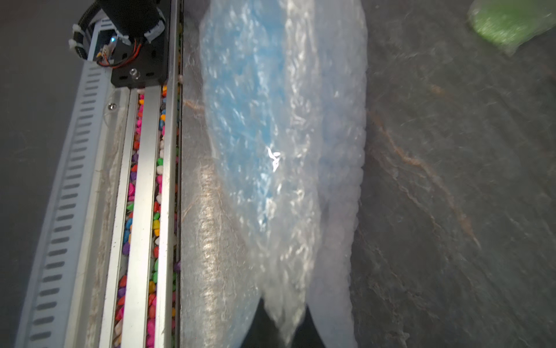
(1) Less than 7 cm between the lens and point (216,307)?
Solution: no
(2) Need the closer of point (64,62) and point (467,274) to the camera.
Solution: point (467,274)
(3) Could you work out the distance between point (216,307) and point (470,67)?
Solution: ~42.9 cm
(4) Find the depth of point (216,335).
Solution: ~17.3 cm
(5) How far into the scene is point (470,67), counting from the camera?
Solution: ~27.7 cm
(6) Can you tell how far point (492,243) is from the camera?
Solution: ~19.9 cm
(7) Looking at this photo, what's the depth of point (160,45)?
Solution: ~28.0 cm
